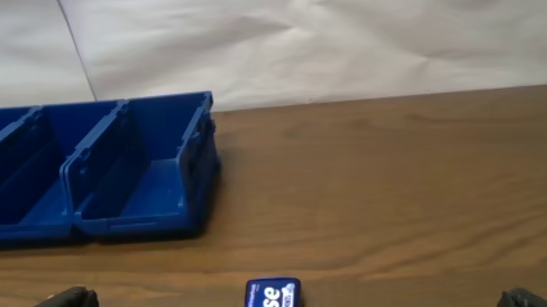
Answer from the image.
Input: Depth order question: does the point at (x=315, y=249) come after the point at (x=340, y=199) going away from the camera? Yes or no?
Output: no
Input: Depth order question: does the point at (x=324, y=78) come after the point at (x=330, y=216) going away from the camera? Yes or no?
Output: yes
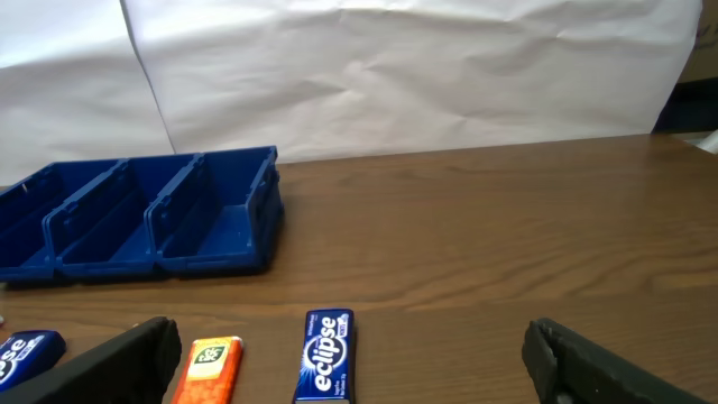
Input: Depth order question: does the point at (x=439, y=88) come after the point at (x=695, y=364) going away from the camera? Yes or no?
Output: yes
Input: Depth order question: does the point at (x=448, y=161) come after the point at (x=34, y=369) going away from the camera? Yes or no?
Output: yes
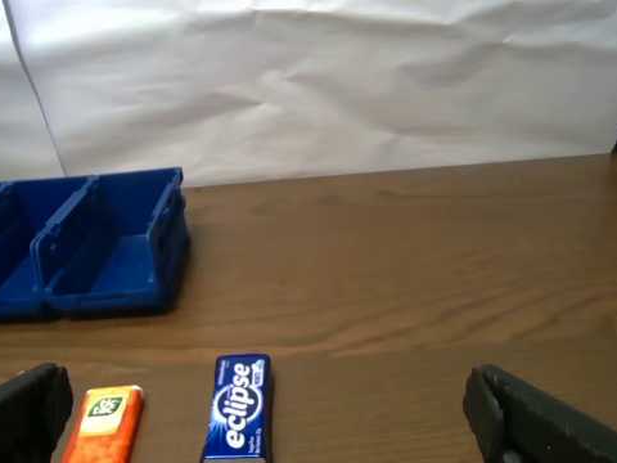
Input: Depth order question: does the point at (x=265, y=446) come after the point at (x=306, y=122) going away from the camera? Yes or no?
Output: no
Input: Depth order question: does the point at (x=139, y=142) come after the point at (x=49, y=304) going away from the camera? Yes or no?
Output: yes
